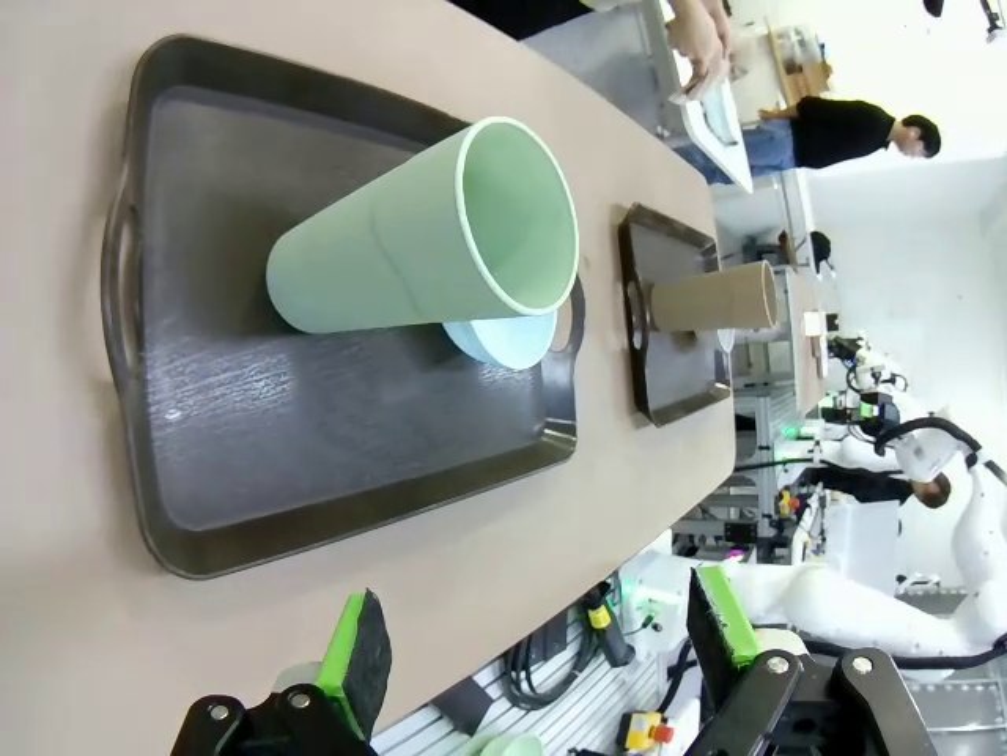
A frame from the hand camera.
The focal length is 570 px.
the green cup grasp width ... 7.2cm
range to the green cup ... 21.5cm
